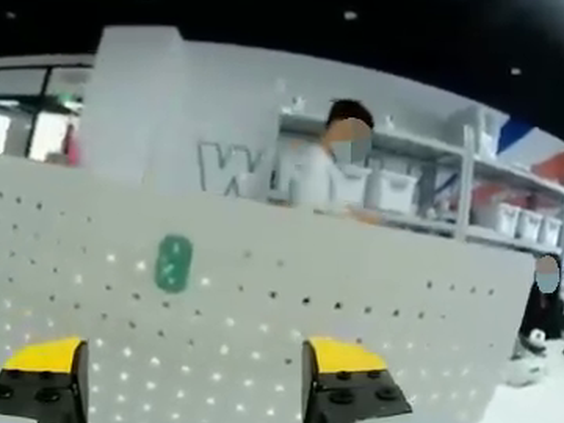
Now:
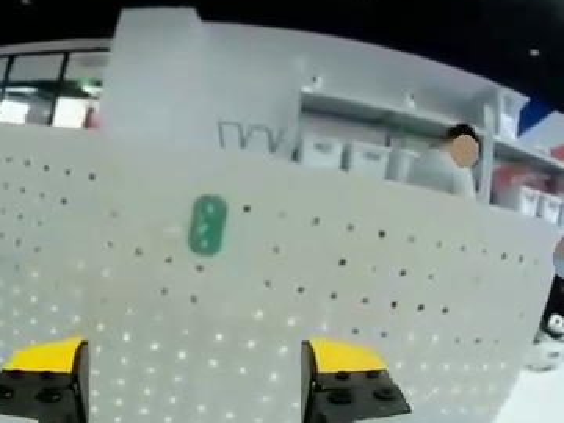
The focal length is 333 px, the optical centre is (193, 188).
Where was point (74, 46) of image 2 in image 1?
[57, 61]
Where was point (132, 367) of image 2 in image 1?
[103, 395]
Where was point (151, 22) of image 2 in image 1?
[133, 40]
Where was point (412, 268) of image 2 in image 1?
[377, 306]
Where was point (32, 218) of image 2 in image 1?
[5, 248]
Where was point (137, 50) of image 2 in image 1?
[118, 69]
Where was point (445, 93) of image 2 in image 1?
[425, 112]
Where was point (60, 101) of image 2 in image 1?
[41, 115]
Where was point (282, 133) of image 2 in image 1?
[261, 154]
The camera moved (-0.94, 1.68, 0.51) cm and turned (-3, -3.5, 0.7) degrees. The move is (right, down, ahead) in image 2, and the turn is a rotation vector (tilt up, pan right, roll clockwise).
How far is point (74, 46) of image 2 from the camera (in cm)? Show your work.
Same point in image 1: (57, 61)
Lens distortion: too large to triangulate
Depth by eye ≈ 370.7 cm
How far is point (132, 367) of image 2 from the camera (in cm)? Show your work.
Same point in image 1: (103, 395)
Lens distortion: too large to triangulate
Depth by eye ≈ 25.8 cm
